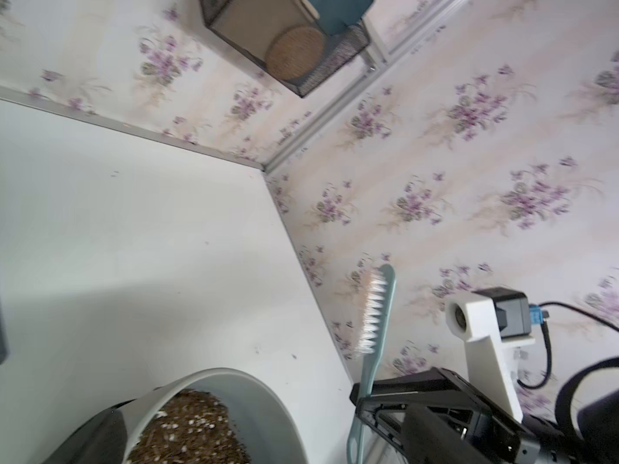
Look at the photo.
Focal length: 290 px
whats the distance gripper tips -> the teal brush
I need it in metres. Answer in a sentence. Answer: Measured at the fingertips, my distance to the teal brush is 0.164 m.
